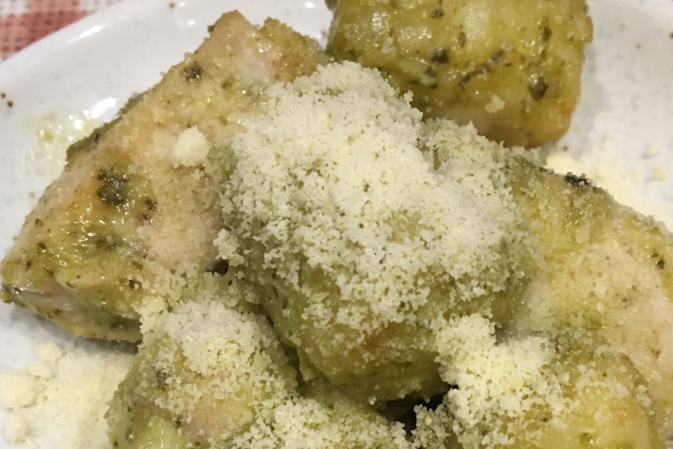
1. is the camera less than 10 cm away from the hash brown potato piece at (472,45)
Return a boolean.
false
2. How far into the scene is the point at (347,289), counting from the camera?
approximately 15.9 cm
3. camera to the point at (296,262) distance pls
approximately 16.4 cm
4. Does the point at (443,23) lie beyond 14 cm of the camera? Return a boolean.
true
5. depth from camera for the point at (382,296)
approximately 15.9 cm
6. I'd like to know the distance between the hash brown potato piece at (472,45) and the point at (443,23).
approximately 0.6 cm
